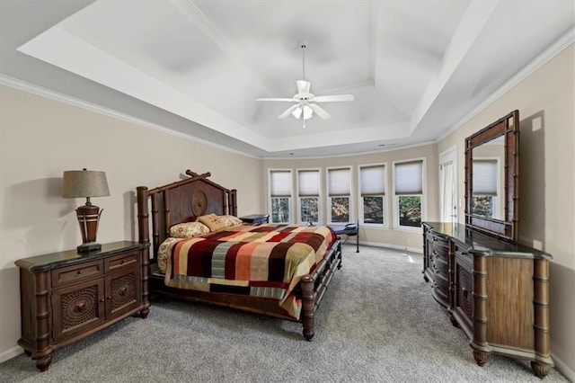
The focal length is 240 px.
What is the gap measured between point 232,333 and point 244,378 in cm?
66

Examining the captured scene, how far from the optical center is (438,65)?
2.80 meters

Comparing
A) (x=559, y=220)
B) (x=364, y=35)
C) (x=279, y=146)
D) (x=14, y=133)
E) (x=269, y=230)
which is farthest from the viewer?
(x=279, y=146)

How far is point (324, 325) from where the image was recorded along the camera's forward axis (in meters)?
2.60

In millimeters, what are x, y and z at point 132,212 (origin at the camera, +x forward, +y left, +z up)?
(3383, 2161, -294)

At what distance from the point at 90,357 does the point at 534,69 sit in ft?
15.6

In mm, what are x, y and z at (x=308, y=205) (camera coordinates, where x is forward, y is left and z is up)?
(6953, -605, -399)

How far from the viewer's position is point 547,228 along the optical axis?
2.04 meters

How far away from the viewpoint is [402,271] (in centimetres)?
425

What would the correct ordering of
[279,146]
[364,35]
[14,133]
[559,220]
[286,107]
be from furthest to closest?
[279,146] → [286,107] → [364,35] → [14,133] → [559,220]

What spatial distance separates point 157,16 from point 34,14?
3.68 feet

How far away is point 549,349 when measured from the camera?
1.91 m

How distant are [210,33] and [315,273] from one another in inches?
120

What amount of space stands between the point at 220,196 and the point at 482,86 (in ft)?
14.5

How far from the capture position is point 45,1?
1511 millimetres

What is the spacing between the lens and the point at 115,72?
8.62 ft

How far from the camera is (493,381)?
1.79m

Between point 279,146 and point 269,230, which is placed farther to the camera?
point 279,146

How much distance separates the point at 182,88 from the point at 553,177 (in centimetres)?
419

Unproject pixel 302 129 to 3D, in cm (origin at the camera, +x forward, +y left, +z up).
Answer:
(571, -35, 147)

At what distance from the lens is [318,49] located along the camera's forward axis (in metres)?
3.33

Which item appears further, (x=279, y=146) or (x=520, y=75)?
(x=279, y=146)
